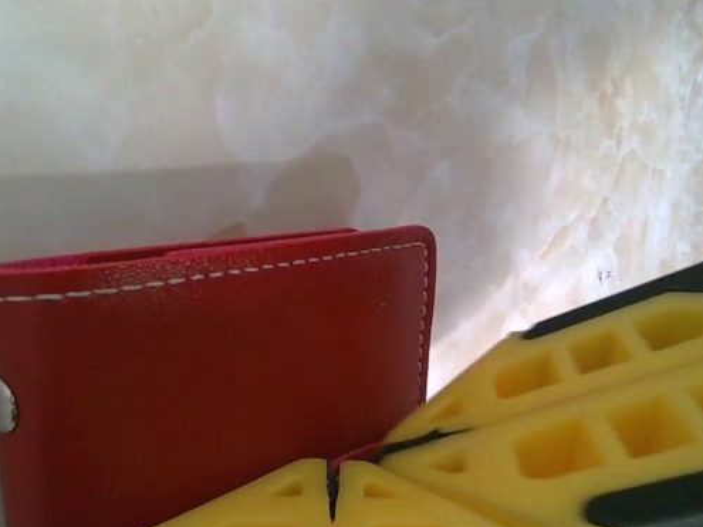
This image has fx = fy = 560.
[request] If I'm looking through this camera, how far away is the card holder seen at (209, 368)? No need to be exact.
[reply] It's about 0.08 meters away.
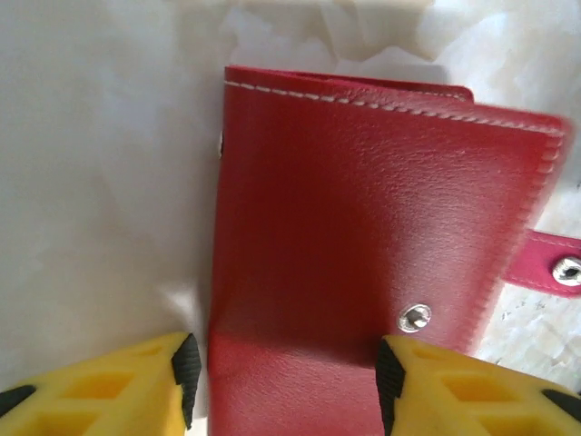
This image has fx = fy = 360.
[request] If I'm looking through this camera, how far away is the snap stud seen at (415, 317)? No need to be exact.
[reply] It's about 0.09 meters away.
